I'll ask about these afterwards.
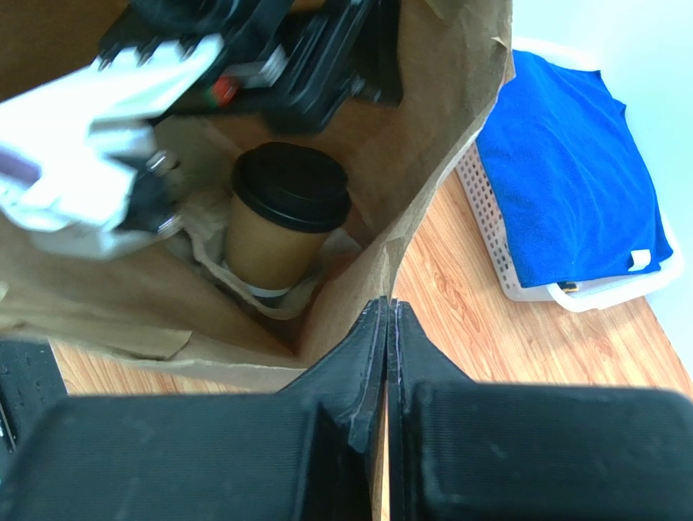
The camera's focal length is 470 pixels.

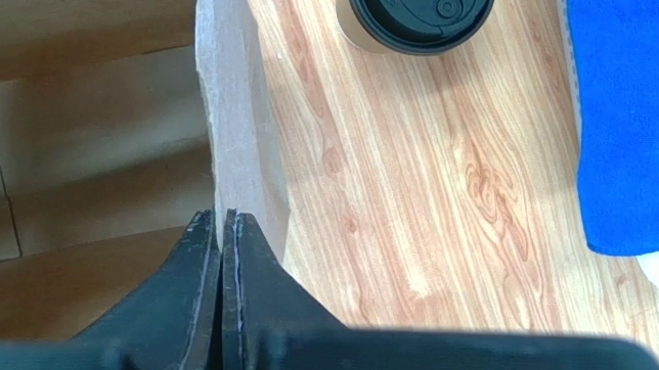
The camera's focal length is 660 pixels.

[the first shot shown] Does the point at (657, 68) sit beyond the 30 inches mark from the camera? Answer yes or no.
No
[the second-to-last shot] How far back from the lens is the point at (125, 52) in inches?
6.7
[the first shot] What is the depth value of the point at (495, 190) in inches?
18.2
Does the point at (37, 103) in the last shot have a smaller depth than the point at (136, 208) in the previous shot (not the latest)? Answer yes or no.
No
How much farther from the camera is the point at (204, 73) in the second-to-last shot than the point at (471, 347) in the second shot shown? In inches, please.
4.7
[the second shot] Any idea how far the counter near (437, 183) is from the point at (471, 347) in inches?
18.6
